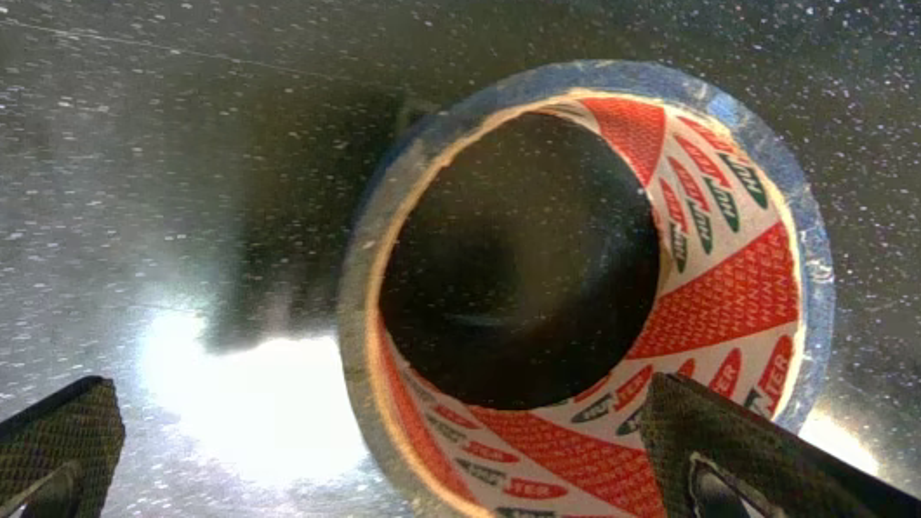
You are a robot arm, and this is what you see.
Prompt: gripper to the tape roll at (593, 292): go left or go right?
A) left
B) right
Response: B) right

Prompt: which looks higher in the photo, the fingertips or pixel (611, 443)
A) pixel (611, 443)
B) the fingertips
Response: B) the fingertips

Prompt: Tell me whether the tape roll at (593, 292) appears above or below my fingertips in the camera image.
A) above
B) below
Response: A) above

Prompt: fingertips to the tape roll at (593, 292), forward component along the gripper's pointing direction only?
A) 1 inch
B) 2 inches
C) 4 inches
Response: B) 2 inches

